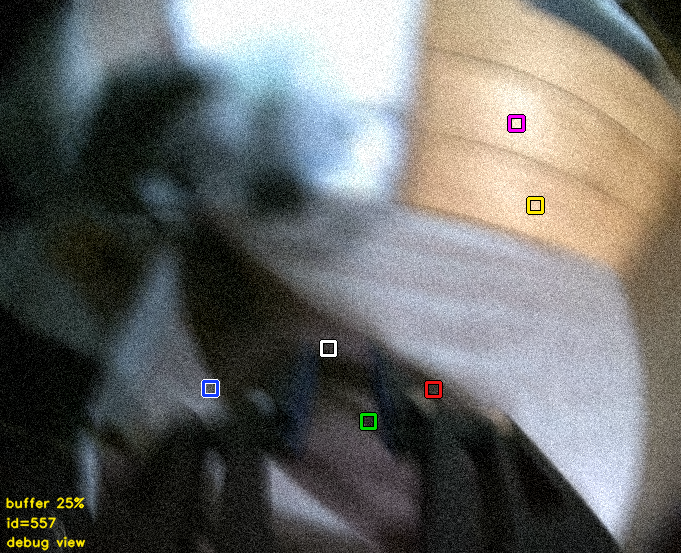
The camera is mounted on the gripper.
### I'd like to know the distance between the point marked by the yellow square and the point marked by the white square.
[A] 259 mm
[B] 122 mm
[A] 259 mm

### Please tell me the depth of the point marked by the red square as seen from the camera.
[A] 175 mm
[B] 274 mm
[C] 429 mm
[A] 175 mm

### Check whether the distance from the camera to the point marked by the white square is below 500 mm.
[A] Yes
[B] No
[A] Yes

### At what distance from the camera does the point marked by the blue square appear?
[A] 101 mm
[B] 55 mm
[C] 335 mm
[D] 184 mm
[D] 184 mm

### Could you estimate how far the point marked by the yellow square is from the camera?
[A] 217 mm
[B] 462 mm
[A] 217 mm

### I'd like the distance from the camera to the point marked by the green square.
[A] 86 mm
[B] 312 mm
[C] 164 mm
[C] 164 mm

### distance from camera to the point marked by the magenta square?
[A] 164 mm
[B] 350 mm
[A] 164 mm

